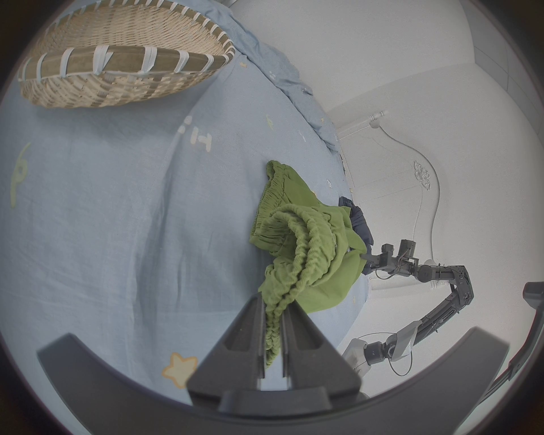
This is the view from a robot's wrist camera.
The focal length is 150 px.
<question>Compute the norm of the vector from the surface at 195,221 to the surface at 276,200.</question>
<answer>Approx. 0.124 m</answer>
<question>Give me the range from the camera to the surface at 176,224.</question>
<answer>Approx. 0.116 m</answer>
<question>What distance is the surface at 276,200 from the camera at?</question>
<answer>Approx. 0.223 m</answer>
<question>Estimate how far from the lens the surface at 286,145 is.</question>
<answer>Approx. 0.341 m</answer>
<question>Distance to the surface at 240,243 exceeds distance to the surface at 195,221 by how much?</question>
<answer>Approx. 0.035 m</answer>
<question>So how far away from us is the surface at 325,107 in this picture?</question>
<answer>Approx. 1.449 m</answer>
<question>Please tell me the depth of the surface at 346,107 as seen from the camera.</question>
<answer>Approx. 1.327 m</answer>
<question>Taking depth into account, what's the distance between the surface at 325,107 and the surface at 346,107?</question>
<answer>Approx. 0.254 m</answer>
